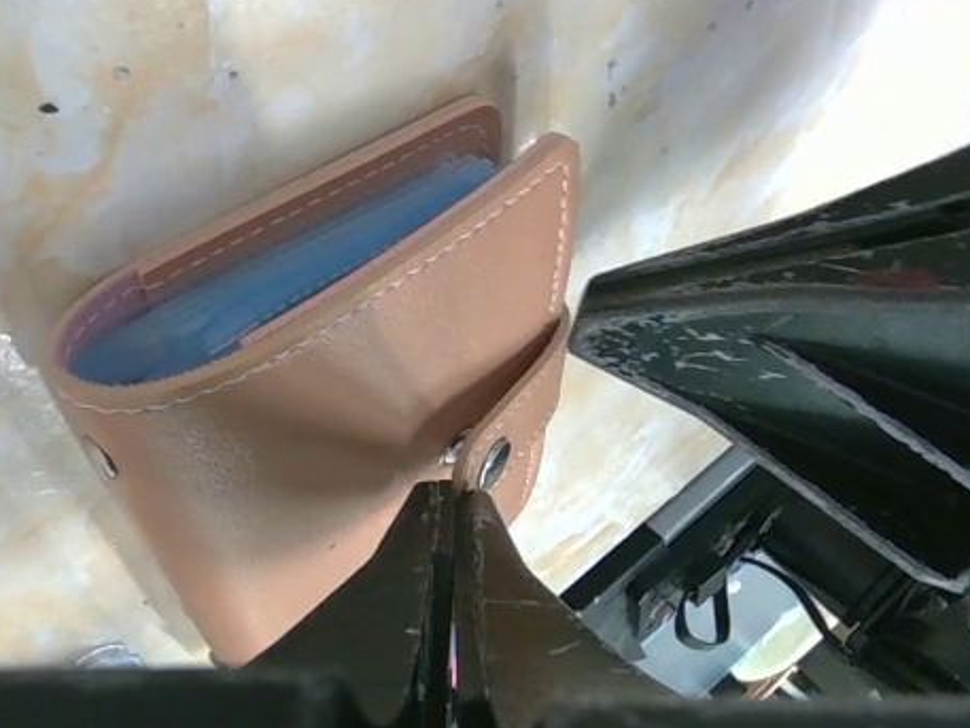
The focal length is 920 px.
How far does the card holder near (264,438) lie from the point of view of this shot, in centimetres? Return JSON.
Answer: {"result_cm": 11.6}
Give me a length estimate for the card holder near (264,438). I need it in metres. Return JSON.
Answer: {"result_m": 0.074}
